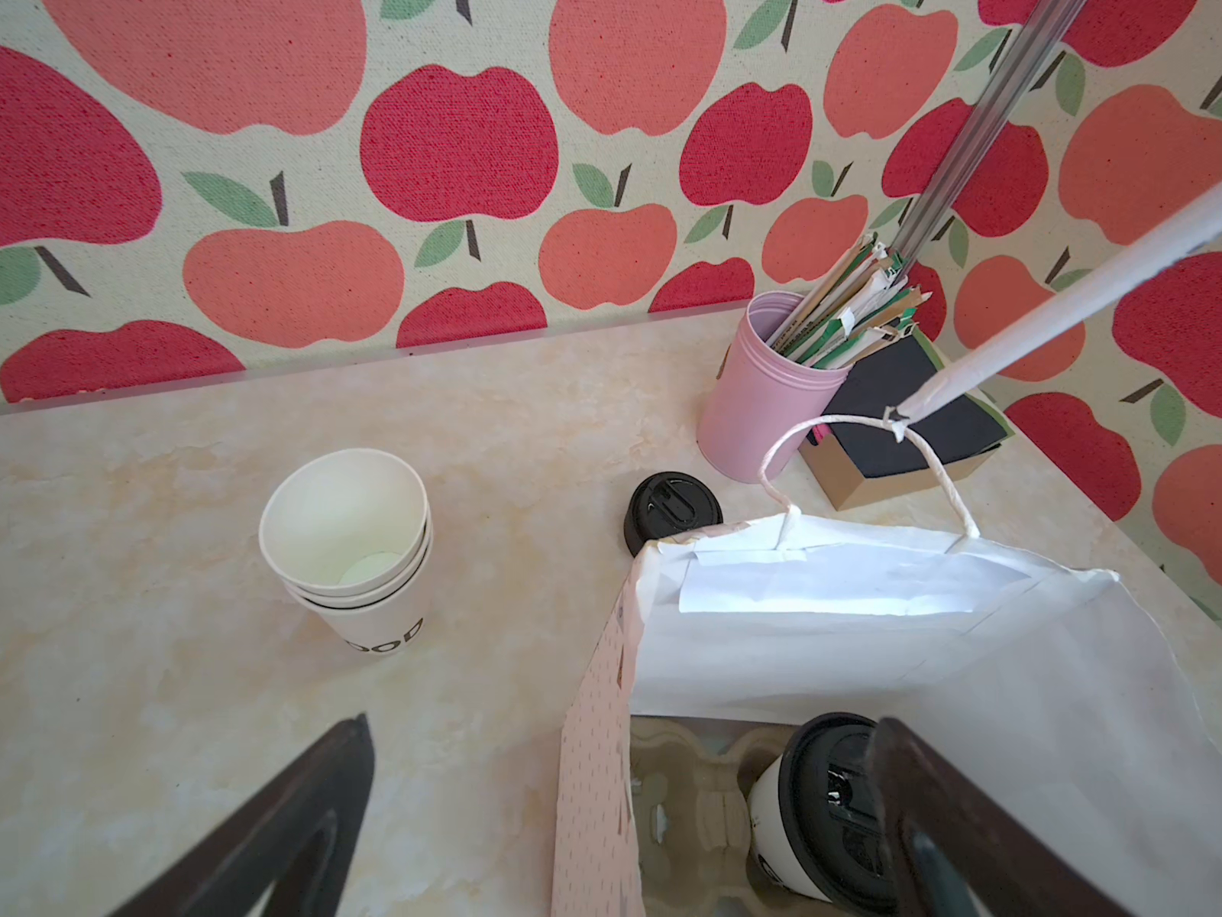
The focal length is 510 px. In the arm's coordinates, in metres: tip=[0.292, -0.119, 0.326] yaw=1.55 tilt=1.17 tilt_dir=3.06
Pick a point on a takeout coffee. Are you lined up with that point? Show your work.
Takeout coffee: at (784, 818)
Going straight down, the gripper lands at: (538, 868)
Gap right in the picture ≈ 0.127 m
Gap up in the picture ≈ 0.014 m
Picture right, in the arm's axes = (cos(yaw), sin(yaw)) = (cos(1.55), sin(1.55)) = (0.021, 1.000)
Picture up, in the arm's axes = (-sin(yaw), cos(yaw)) = (-1.000, 0.021)
Move = gap right × picture right + gap up × picture up = 0.127 × (0.021, 1.000) + 0.014 × (-1.000, 0.021) = (-0.011, 0.127) m
Target = tip + move = (0.292, -0.119) + (-0.011, 0.127) = (0.281, 0.008) m
Distance to move = √((-0.011)² + 0.127²) = 0.127 m
Lined up (within 0.02 m)? 0.127 ≥ 0.02, so no
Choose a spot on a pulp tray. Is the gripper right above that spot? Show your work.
Pulp tray: at (689, 793)
Going straight down, the gripper lands at: (538, 868)
Gap right in the picture ≈ 0.097 m
Gap up in the picture ≈ 0.036 m
Picture right, in the arm's axes = (cos(yaw), sin(yaw)) = (cos(1.55), sin(1.55)) = (0.021, 1.000)
Picture up, in the arm's axes = (-sin(yaw), cos(yaw)) = (-1.000, 0.021)
Move = gap right × picture right + gap up × picture up = 0.097 × (0.021, 1.000) + 0.036 × (-1.000, 0.021) = (-0.034, 0.098) m
Target = tip + move = (0.292, -0.119) + (-0.034, 0.098) = (0.258, -0.021) m
Distance to move = √((-0.034)² + 0.098²) = 0.104 m
Lined up (within 0.02 m)? 0.104 ≥ 0.02, so no
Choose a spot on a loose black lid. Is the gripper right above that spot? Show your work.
Loose black lid: at (670, 505)
Going straight down, the gripper lands at: (538, 868)
Gap right in the picture ≈ 0.095 m
Gap up in the picture ≈ 0.243 m
Picture right, in the arm's axes = (cos(yaw), sin(yaw)) = (cos(1.55), sin(1.55)) = (0.021, 1.000)
Picture up, in the arm's axes = (-sin(yaw), cos(yaw)) = (-1.000, 0.021)
Move = gap right × picture right + gap up × picture up = 0.095 × (0.021, 1.000) + 0.243 × (-1.000, 0.021) = (-0.241, 0.100) m
Target = tip + move = (0.292, -0.119) + (-0.241, 0.100) = (0.051, -0.019) m
Distance to move = √((-0.241)² + 0.100²) = 0.261 m
Lined up (within 0.02 m)? 0.261 ≥ 0.02, so no
